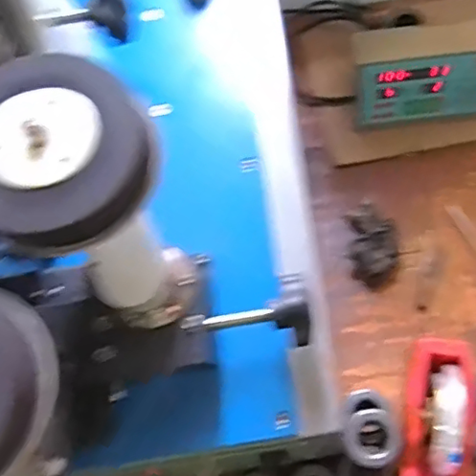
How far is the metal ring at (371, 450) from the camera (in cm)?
65.6
